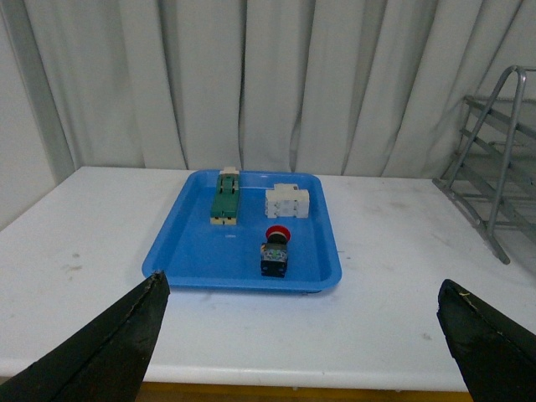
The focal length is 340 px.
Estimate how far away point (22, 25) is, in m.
0.571
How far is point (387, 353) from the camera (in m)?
0.371
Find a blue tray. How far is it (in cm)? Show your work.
Location: (202, 255)
Edge pixels: (161, 227), (331, 234)
Span in the image = √((331 - 161)² + (234 - 227)²) = 170 px
Physical span ≈ 25.9 cm
Depth = focal length · physical span / span in the image = 340 · 25.9 / 170 = 51.8 cm
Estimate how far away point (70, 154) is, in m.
0.717
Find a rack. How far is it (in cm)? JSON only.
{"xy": [512, 117], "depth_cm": 49.4}
